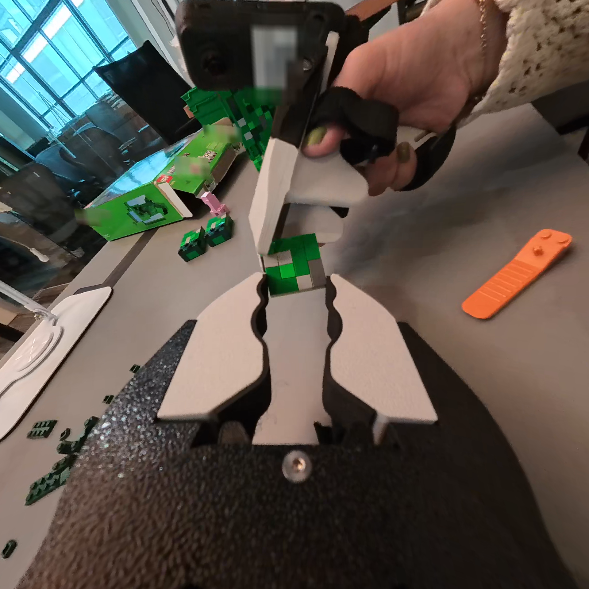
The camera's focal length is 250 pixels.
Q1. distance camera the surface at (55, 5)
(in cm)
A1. 327.9 cm.

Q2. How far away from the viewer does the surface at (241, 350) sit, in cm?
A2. 8.1 cm.

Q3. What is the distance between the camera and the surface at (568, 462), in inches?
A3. 4.0 in.

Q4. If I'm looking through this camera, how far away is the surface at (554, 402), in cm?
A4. 11.4 cm.

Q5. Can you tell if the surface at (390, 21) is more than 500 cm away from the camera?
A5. No.

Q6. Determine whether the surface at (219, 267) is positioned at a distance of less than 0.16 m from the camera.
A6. No.

